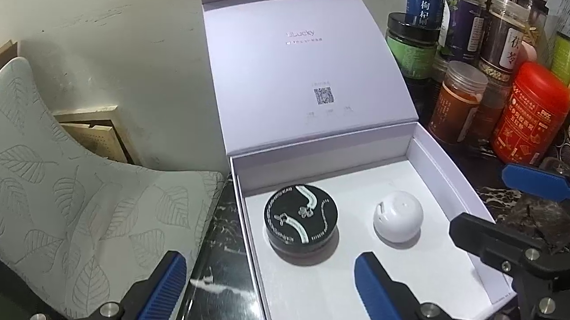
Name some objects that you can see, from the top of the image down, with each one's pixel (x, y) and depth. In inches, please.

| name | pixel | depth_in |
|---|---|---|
| green jar | [412, 45] | 10.9 |
| clear plastic jar | [438, 71] | 12.2 |
| clear plastic jar | [463, 86] | 10.3 |
| clear plastic jar | [494, 98] | 11.0 |
| white ball | [398, 218] | 9.1 |
| round black container | [300, 220] | 9.5 |

